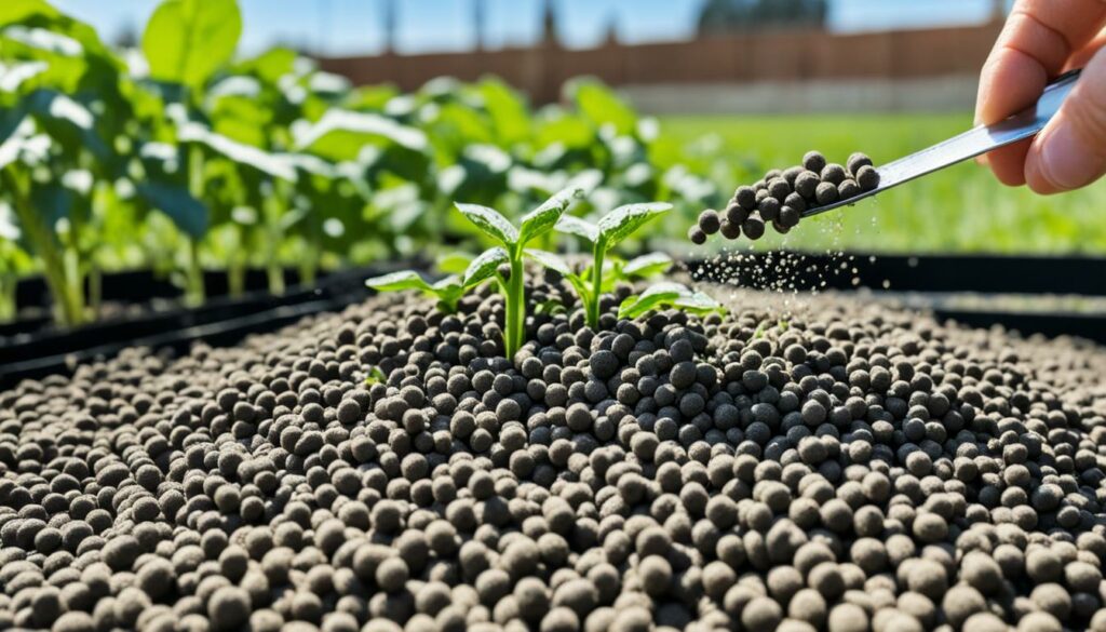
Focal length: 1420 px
Query: What's the real length of the pile of fertilizer pellet @ (787,198), longest dimension? Give it in inches. Return JSON.
Result: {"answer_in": 2.6}
Query: How far from the camera would you say the pile of fertilizer pellet @ (787,198) is? Give it in inches. Return JSON.
Result: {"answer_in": 18.4}
